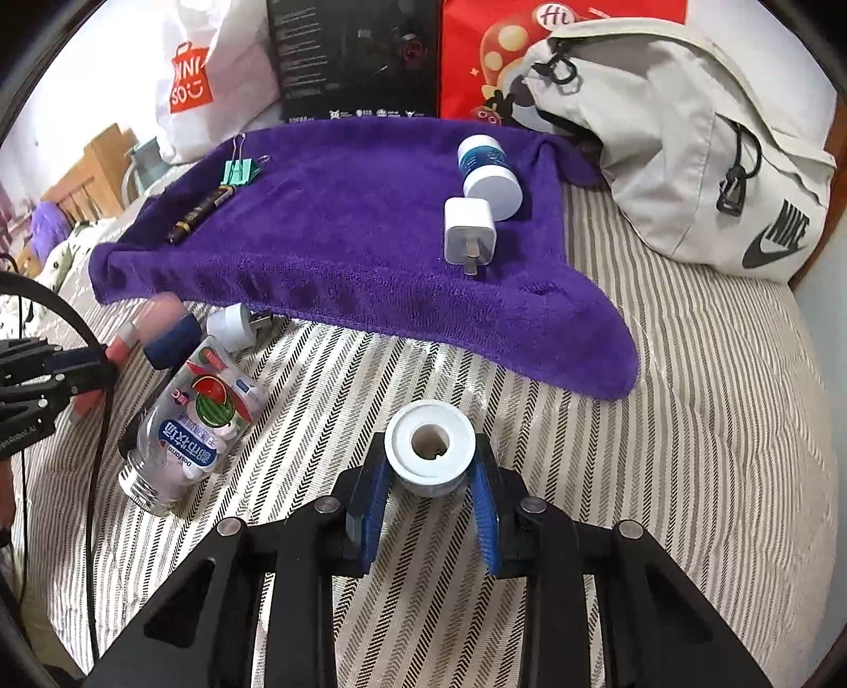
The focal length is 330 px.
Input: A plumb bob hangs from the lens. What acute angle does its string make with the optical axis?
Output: 34°
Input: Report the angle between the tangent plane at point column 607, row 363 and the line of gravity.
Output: 41°
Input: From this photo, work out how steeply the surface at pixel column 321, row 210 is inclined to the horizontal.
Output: 1°
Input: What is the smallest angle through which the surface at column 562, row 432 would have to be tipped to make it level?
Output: 0°
